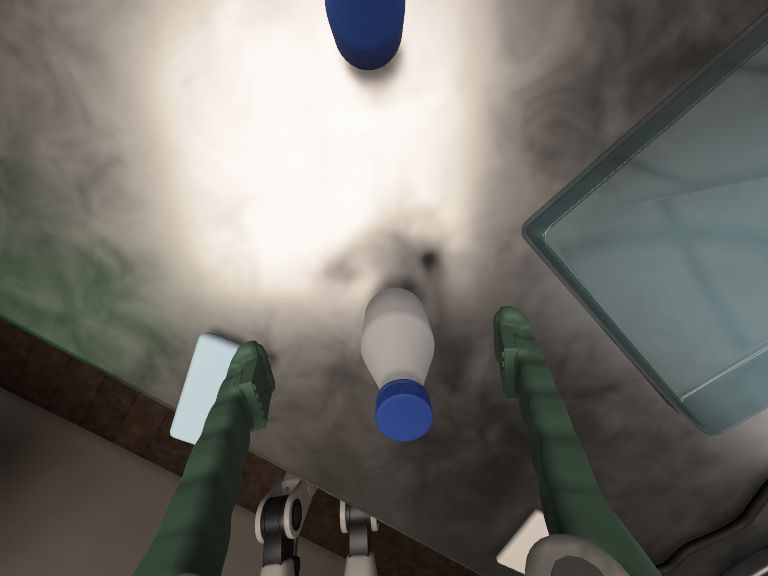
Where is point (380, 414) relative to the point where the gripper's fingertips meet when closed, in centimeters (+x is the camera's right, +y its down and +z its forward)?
(0.0, 3.0, -1.8)

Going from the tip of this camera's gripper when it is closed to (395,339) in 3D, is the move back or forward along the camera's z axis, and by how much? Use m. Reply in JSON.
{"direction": "forward", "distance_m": 0.025}

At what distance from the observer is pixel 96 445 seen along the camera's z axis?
1.287 m

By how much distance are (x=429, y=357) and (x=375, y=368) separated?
0.039m

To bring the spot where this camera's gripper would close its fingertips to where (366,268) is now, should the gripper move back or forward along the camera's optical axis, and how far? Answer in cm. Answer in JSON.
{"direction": "forward", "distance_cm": 10.3}

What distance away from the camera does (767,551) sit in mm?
378

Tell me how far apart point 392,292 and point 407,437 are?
129 millimetres

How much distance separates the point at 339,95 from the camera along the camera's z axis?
235 mm

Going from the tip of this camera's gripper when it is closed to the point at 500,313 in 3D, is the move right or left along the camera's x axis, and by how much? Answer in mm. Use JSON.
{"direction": "right", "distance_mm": 62}

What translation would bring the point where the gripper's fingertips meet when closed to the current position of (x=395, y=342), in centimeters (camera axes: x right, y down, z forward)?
(0.9, 0.1, 2.3)

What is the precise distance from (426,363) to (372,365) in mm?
35

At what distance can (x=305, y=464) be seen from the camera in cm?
34.4

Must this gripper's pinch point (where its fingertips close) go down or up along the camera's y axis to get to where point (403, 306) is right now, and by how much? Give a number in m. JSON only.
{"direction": "up", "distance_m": 0.020}

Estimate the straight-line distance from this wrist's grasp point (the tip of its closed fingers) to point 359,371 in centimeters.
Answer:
14.6

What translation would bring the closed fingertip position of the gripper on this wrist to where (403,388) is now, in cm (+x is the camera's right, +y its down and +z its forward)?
(1.2, 1.7, -1.6)

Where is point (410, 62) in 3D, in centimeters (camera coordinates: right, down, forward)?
(2.0, -16.9, 22.9)

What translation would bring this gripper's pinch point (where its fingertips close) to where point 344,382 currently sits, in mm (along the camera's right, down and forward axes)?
(-38, 62, 139)

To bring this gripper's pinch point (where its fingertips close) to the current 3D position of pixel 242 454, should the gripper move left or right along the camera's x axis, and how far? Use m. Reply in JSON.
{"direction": "left", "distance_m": 0.053}

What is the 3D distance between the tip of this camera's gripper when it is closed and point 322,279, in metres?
0.126

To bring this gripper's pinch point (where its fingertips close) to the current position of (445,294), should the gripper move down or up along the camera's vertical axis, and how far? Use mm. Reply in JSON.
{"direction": "up", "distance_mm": 28}
